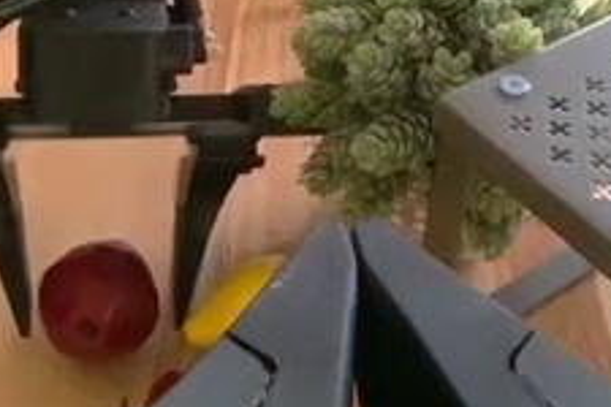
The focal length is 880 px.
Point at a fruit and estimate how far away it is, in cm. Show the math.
Position in the image: (96, 302)
Endpoints: (39, 317), (154, 288)
Size in pixels = sqrt((154 - 39)**2 + (317 - 288)**2) = 119 px
Physical size ~ 4.5 cm
Depth = focal length * physical size / size in pixels = 880 * 4.5 / 119 = 33.3 cm
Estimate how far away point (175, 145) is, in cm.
44.8
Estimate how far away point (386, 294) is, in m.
0.084
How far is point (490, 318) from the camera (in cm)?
7.7
